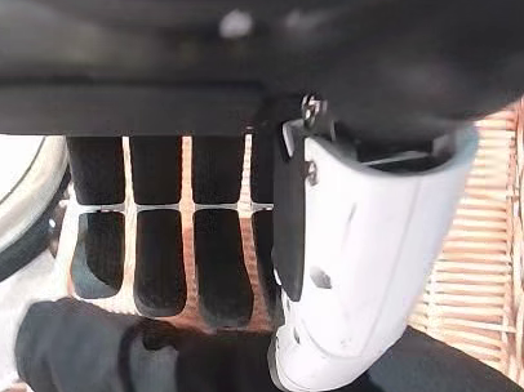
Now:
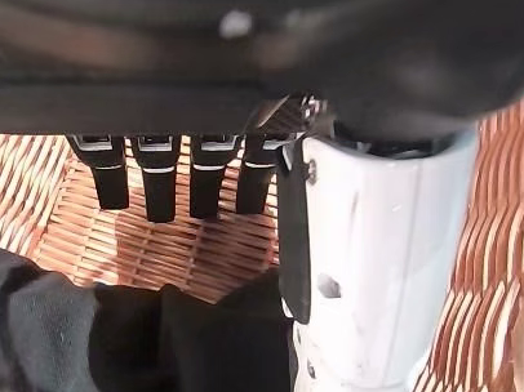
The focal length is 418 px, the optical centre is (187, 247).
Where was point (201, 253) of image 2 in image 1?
hidden
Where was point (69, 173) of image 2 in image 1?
hidden
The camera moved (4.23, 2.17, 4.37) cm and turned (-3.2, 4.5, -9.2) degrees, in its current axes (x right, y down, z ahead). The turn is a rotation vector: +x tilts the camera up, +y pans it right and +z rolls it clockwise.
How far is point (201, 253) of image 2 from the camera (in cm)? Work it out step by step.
Match in image 1: hidden, so can't triangulate
Estimated depth ≈ 27.8 cm
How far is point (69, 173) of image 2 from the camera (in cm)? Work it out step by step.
Match in image 1: hidden, so can't triangulate
Estimated depth ≈ 30.9 cm
